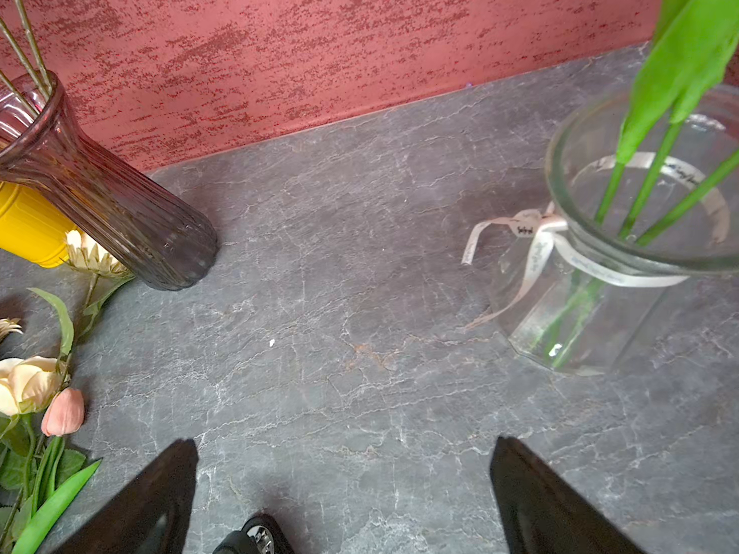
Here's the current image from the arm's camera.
what is distance of pixel (x=391, y=250) to the camera
A rough figure will do. Answer: roughly 0.37 metres
If I'm looking through this camera, how far away is pixel (x=312, y=272)? A rough figure will do. Answer: roughly 0.37 metres
camera to pixel (x=387, y=404) distance pls
A rough figure will do. Answer: roughly 0.31 metres
What's the spatial distance between pixel (x=310, y=532) and pixel (x=387, y=404)? A rough figure will do. Answer: roughly 0.11 metres
Which is closer to the camera if you compare pixel (x=515, y=353) and pixel (x=339, y=166)? Answer: pixel (x=515, y=353)
Give the 3D distance separating pixel (x=339, y=166) and pixel (x=515, y=353). A rough figure will do. Answer: roughly 0.28 metres
